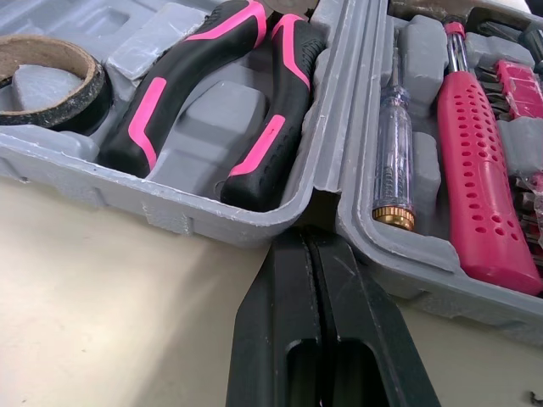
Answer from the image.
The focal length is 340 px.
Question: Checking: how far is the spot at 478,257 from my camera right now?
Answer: It's about 88 millimeters away.

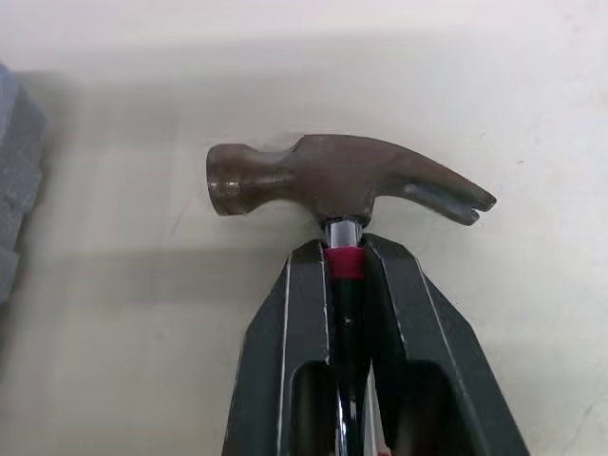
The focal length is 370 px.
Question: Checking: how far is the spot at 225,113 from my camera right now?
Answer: It's about 119 millimeters away.

